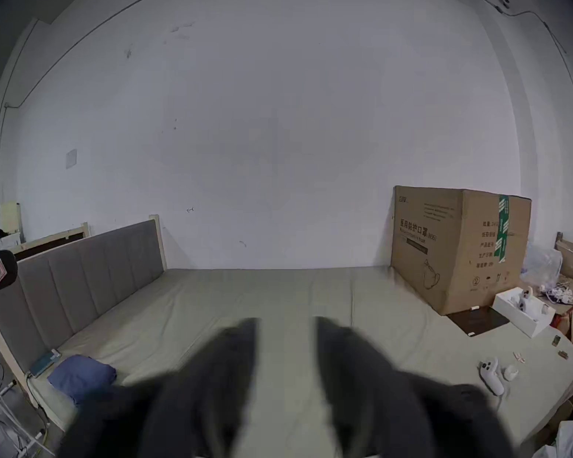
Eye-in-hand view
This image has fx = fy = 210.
[request] How far back from the lens is pixel (428,208)? Use a full sentence.
[reply] Pixel (428,208) is at a depth of 78.5 cm.
[request] how about pixel (422,191), is it farther than 59 cm from the camera
[reply] Yes
[request] Tell me the distance from the camera to pixel (318,244). Use a full sentence.
[reply] The picture puts pixel (318,244) at a depth of 121.5 cm.
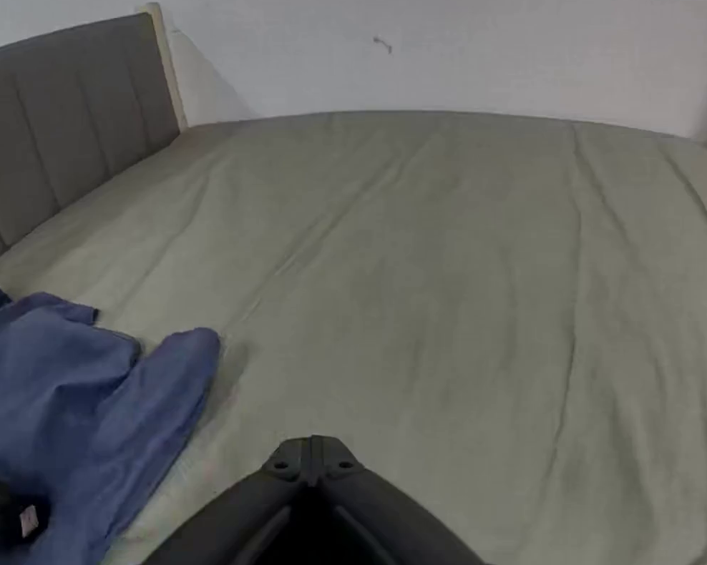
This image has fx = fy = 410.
[request] How far back from the lens is pixel (100,395)? Use a full sentence.
[reply] Pixel (100,395) is at a depth of 26.5 cm.
[request] how about pixel (250,558), is it farther than 4 cm from the camera
[reply] Yes
[request] Tell me the distance from the camera to pixel (66,485). Use a full sentence.
[reply] The picture puts pixel (66,485) at a depth of 21.3 cm.
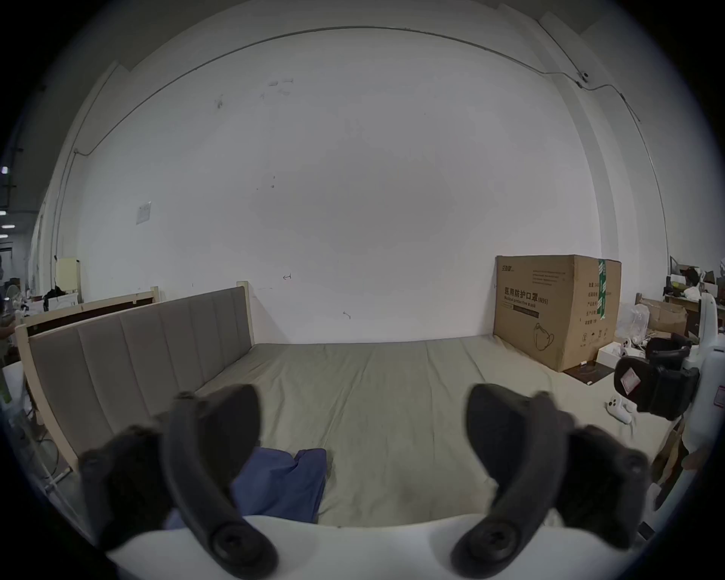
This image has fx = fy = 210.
[request] How far back from the lens is pixel (377,172)? Use a full sentence.
[reply] Pixel (377,172) is at a depth of 108.8 cm.
[request] how about pixel (484,272), is it farther than 60 cm from the camera
[reply] Yes
[request] Tell me the distance from the camera to pixel (299,336). Use a full sentence.
[reply] The picture puts pixel (299,336) at a depth of 118.6 cm.
